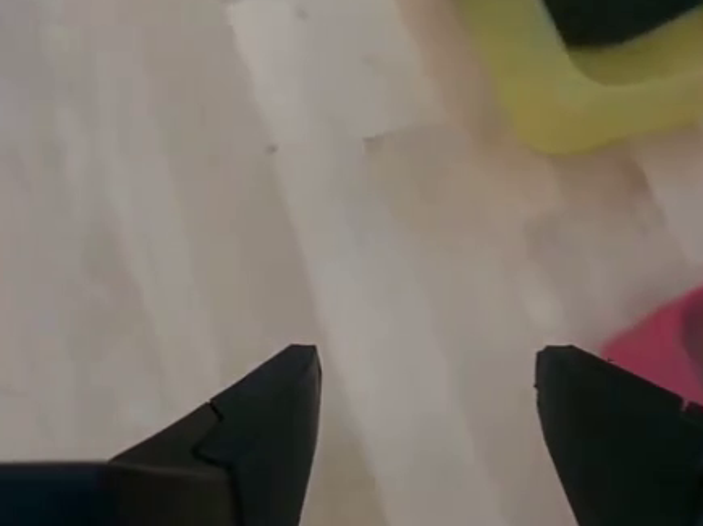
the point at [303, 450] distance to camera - 9.0 cm
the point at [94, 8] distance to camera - 28.5 cm
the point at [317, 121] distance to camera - 27.2 cm
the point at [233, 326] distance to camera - 23.5 cm
